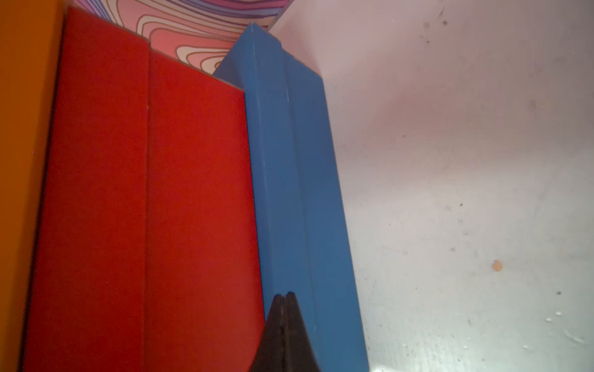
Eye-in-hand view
> Please report the distance between the lens and the spot at (254,97). No need to be exact. Reply in plain English.
Roughly 184 millimetres.
> Please report the distance between the lens and the blue box @ (290,176). No need to be exact. Reply in plain English.
Roughly 186 millimetres.
> Please report the distance between the lens and the spot at (89,245). No need to be exact. Reply in plain English.
Roughly 99 millimetres.
> Please report the distance between the lens and the spot at (419,303). No need to be exact. Reply in plain English.
Roughly 186 millimetres.
> Please report the distance between the lens and the spot at (527,141). No need to be exact. Reply in plain English.
Roughly 149 millimetres.
> Please report the distance between the lens and the spot at (154,262). No need to be exact. Reply in plain English.
Roughly 115 millimetres.
> Depth to the spot at (100,161), please. No need to be exact. Reply in plain English.
That's 109 millimetres.
